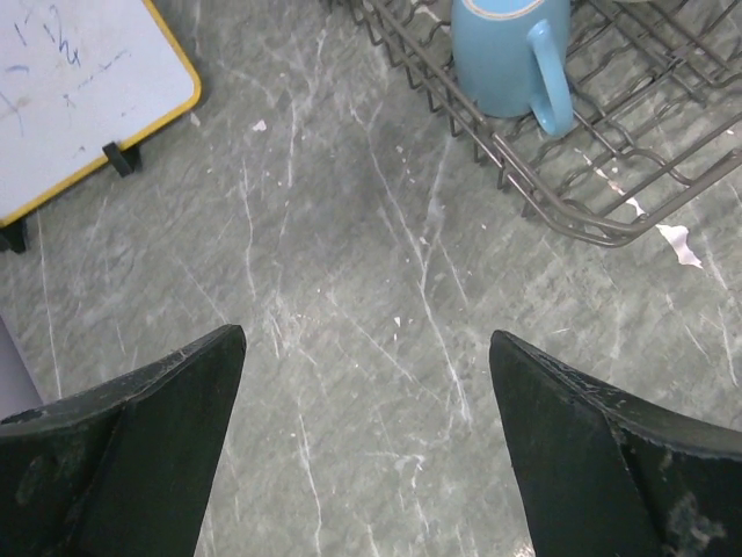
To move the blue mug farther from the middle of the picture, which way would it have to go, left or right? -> right
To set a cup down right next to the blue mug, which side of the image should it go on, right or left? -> right
